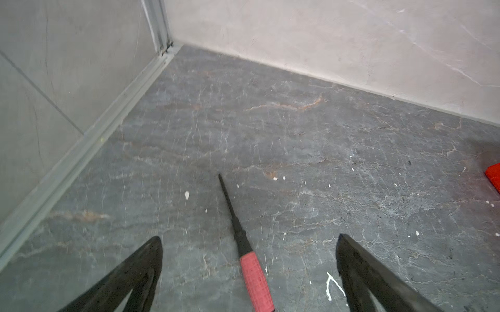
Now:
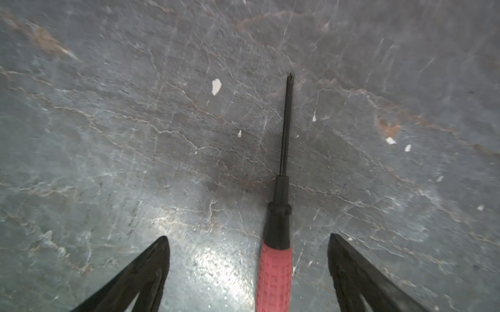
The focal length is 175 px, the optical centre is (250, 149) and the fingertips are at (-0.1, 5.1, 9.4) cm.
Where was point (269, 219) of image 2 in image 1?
[237, 245]
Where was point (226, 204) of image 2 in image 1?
[212, 251]
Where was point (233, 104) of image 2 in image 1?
[198, 199]
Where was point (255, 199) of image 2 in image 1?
[227, 240]
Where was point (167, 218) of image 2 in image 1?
[180, 281]
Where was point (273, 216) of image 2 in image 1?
[238, 241]
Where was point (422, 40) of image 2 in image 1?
[264, 139]
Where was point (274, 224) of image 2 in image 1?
[240, 244]
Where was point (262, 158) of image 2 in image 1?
[222, 216]
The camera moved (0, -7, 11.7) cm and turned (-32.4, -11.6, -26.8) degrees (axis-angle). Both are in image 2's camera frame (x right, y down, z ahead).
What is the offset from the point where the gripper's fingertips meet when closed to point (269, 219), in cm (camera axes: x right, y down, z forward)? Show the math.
Same point in image 1: (237, 245)
Lens distortion: small
Corrected for the turn = (237, 245) rotated by (32.4, 11.6, 26.8) degrees = (256, 134)
Shift in y = 134 − 219 = -85 px
Pixels from centre = 134 − 149 = -15 px
Depth = (focal length × move down − pixels from centre × move ahead) / shift = (175 × (-7) − (-15) × 11.7) / (-85) = (-1225 − (-175.5)) / (-85) = -1049.5 / (-85) = 12.3 cm
Right of the camera ≈ 1.4 cm
Down from the camera ≈ 4.6 cm
From the fingertips = (right, down, depth) − fingertips = (1.4, 4.6, 12.3) − (-0.1, 5.1, 9.4) = (1.5, -0.5, 2.9) cm
Is that point where the fingertips would close? no
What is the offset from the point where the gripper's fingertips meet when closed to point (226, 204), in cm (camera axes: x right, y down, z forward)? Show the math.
Same point in image 1: (212, 251)
Lens distortion: small
Corrected for the turn = (212, 251) rotated by (32.4, 11.6, 26.8) degrees = (236, 128)
Shift in y = 128 − 204 = -76 px
Pixels from centre = 128 − 149 = -21 px
Depth = (focal length × move down − pixels from centre × move ahead) / shift = (175 × (-7) − (-21) × 11.7) / (-76) = (-1225 − (-245.7)) / (-76) = -979.3 / (-76) = 12.9 cm
Right of the camera ≈ -1.7 cm
Down from the camera ≈ 3.8 cm
From the fingertips = (right, down, depth) − fingertips = (-1.7, 3.8, 12.9) − (-0.1, 5.1, 9.4) = (-1.6, -1.3, 3.5) cm
Is that point where the fingertips would close? no
